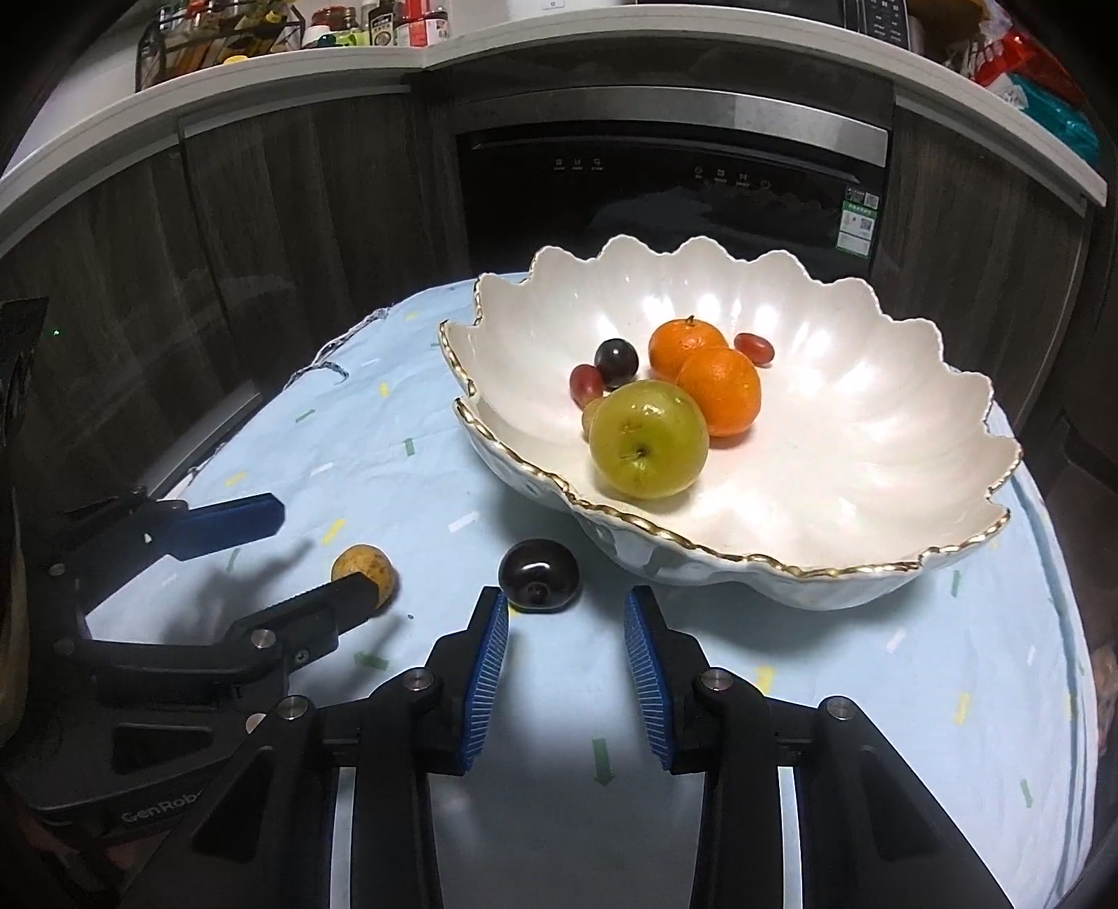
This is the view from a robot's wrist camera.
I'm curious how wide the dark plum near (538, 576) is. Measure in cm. To grasp the dark plum near (538, 576), the gripper must open about 2.8 centimetres.
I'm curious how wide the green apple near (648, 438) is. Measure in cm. To grasp the green apple near (648, 438), the gripper must open about 4.6 centimetres.
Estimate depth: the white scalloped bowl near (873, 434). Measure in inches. The white scalloped bowl near (873, 434) appears at a camera distance of 7.9 inches.
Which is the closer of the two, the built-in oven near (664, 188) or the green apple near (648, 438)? Comparing the built-in oven near (664, 188) with the green apple near (648, 438), the nearer to the camera is the green apple.
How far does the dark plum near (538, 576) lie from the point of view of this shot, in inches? The distance between the lens and the dark plum near (538, 576) is 5.7 inches.
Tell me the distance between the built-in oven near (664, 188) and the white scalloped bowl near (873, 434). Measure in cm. Straight-line distance, the built-in oven near (664, 188) to the white scalloped bowl near (873, 434): 41.5 centimetres.
